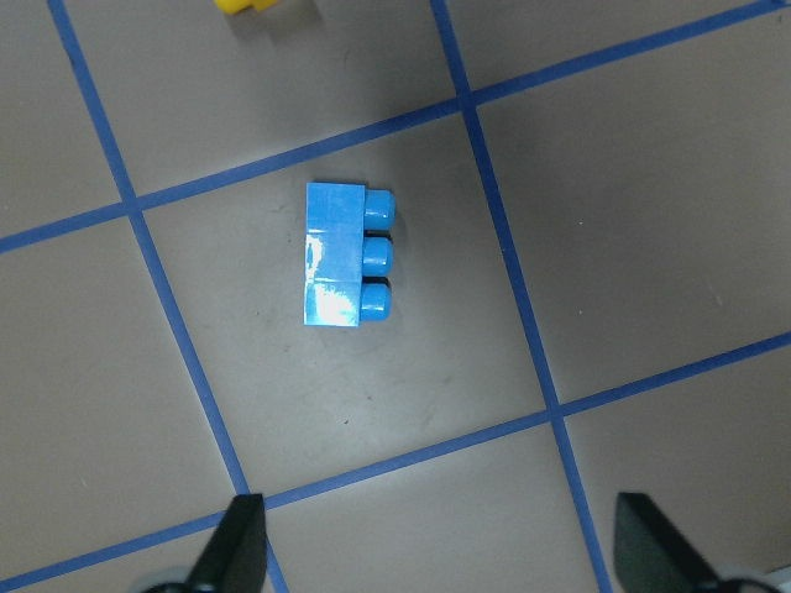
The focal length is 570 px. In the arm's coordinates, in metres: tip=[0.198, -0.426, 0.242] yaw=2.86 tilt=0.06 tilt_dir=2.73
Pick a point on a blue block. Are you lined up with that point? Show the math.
Blue block: at (344, 210)
Where the gripper would land: (399, 336)
Offset right in the picture ≈ -0.035 m
Offset up in the picture ≈ 0.090 m
Picture right, in the arm's axes = (cos(yaw), sin(yaw)) = (cos(2.86), sin(2.86)) = (-0.961, 0.278)
Picture up, in the arm's axes = (-sin(yaw), cos(yaw)) = (-0.278, -0.961)
Move = offset right × picture right + offset up × picture up = -0.035 × (-0.961, 0.278) + 0.090 × (-0.278, -0.961) = (0.009, -0.096) m
Target = tip + move = (0.198, -0.426) + (0.009, -0.096) = (0.207, -0.522) m
Distance to move = √(0.009² + (-0.096)²) = 0.096 m
Lined up (within 0.02 m)? 0.096 ≥ 0.02, so no
